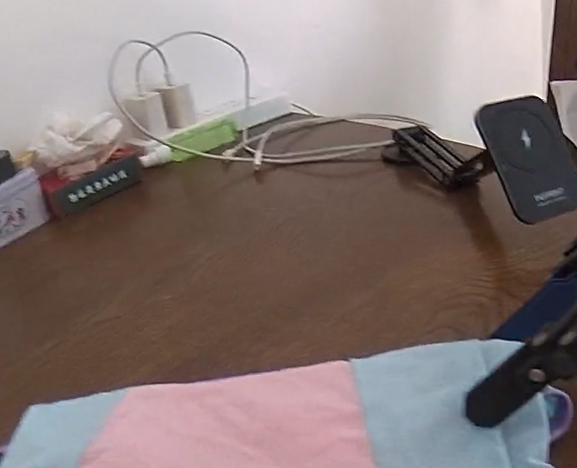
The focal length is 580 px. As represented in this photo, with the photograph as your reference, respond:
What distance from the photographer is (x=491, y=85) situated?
3.699ft

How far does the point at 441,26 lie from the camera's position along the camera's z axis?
100.0cm

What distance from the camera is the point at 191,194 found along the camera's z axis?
57.4 cm

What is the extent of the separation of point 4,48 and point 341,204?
1.490ft

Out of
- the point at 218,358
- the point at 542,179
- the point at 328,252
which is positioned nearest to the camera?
the point at 218,358

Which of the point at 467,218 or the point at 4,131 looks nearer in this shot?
the point at 467,218

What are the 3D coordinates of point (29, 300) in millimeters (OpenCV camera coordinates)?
(-219, 44, 448)

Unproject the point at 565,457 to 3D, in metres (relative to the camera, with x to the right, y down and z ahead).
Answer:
(0.119, 0.092, 0.211)

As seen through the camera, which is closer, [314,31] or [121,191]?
[121,191]

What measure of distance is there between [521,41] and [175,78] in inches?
31.58

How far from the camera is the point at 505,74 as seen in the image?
1147 mm

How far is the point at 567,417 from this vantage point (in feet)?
0.734

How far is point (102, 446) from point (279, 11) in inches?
27.94

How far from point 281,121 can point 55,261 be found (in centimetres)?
37.0

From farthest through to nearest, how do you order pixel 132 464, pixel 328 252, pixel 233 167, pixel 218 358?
pixel 233 167 → pixel 328 252 → pixel 218 358 → pixel 132 464

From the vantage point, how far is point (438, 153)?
512 mm

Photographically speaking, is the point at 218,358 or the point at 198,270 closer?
the point at 218,358

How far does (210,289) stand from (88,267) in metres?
0.145

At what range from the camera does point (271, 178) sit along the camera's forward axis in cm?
56.4

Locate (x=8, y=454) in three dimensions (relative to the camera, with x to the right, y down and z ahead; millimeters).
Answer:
(-145, 100, 248)

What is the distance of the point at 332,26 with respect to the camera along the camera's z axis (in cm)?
86.9

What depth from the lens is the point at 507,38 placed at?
1.115 m

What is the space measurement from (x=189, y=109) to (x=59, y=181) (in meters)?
0.187
